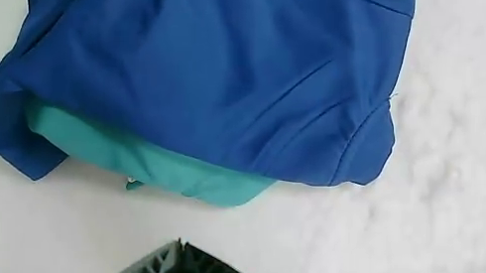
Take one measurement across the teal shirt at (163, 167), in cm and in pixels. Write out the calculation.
True size ≈ 14.0 cm
Opposite edges: (28, 121), (253, 198)
Size in the image = √((253 − 28)² + (198 − 121)²) = 238 px
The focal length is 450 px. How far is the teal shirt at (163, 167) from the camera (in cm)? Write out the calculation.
Depth = focal length × true size / size in the image = 450 × 14.0 / 238 = 26.5 cm
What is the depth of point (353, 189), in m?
0.274
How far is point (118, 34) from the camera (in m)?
0.239
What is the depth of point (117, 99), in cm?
23.9
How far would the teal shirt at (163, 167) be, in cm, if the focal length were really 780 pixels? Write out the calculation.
Depth = focal length × true size / size in the image = 780 × 14.0 / 238 = 45.9 cm
